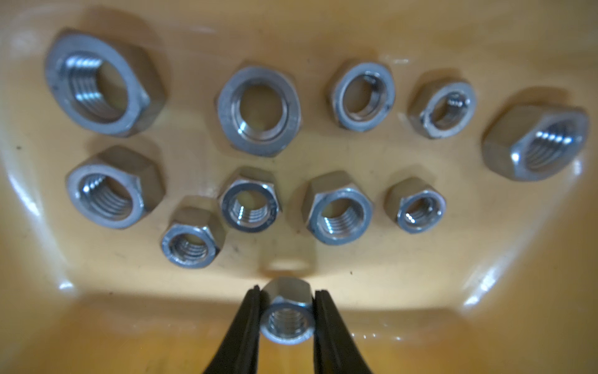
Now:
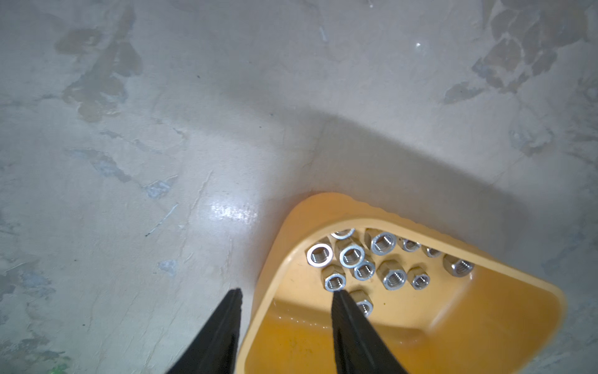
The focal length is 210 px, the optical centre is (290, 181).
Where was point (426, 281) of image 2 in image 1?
[436, 210]
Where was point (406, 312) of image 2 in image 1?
[405, 282]
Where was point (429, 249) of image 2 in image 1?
[425, 108]
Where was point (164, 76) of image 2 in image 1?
out of view
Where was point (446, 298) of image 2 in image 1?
[500, 241]
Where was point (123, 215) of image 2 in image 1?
out of view
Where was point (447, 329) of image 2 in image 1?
[508, 304]
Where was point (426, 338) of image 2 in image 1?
[462, 322]
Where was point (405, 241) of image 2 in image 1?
[334, 91]
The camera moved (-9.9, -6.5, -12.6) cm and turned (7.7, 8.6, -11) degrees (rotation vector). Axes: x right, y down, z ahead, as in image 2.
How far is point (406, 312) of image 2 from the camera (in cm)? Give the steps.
Same point in image 1: (405, 282)
Lens distortion: small, but non-square pixels can throw off triangulation
Depth by eye ~ 23.4 cm
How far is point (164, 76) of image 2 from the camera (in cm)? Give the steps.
Same point in image 1: out of view, so can't triangulate
Depth by eye ~ 13.7 cm
